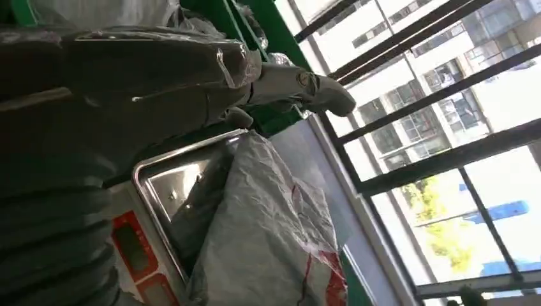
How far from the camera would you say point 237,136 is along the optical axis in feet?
1.549

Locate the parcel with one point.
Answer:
(268,236)

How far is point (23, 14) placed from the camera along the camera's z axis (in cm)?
30.2
